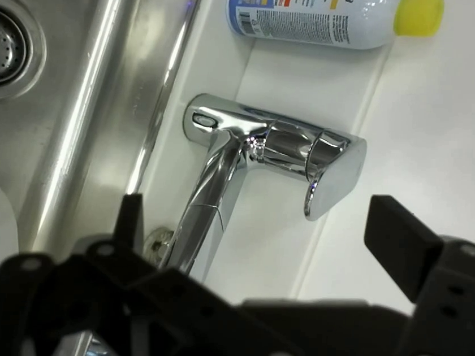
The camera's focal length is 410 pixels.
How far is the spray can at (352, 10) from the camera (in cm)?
38.7
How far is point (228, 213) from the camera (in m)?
0.364
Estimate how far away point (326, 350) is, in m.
0.083
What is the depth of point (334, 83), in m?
0.435
